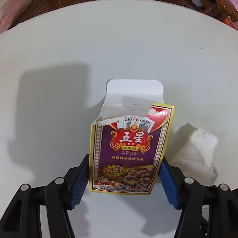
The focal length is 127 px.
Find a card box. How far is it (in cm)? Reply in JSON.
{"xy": [129, 150], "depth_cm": 9.2}
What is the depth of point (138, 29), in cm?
13.8
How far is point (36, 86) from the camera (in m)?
0.12
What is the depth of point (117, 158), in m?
0.09
